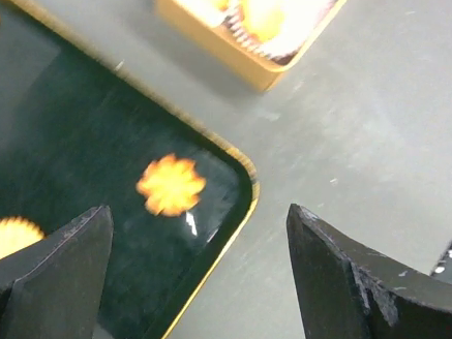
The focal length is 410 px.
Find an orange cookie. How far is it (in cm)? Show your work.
Position in the image: (172, 185)
Edge pixels: (158, 161), (184, 210)
Size in the image = sqrt((184 - 158)^2 + (210 - 161)^2) = 55 px
True size ≈ 4.0 cm
Depth = focal length * true size / size in the image = 410 * 4.0 / 55 = 29.8 cm
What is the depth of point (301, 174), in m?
0.307
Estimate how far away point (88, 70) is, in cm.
30.1
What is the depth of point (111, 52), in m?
0.308
